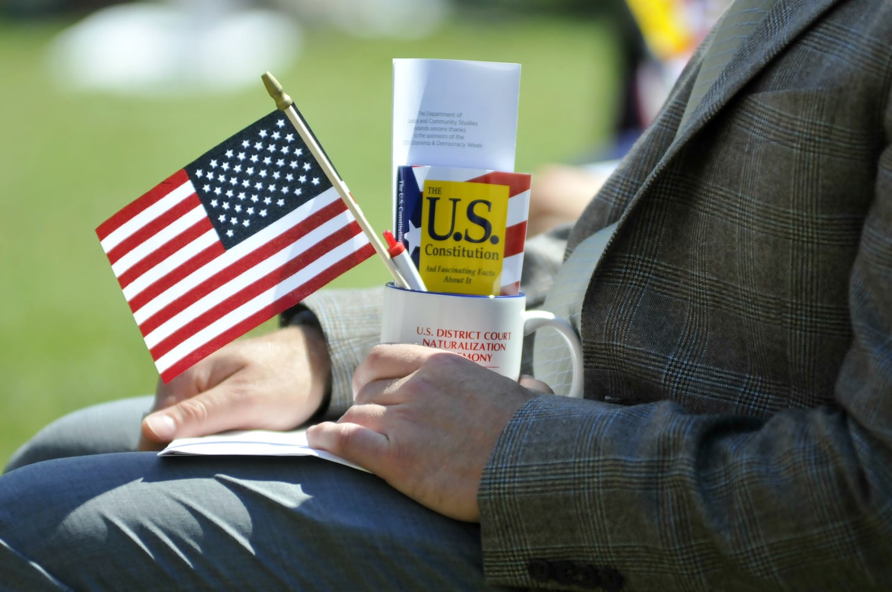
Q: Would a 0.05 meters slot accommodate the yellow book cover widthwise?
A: Nope
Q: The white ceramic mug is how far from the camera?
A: 0.796 meters
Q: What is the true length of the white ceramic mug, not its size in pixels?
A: 0.116 meters
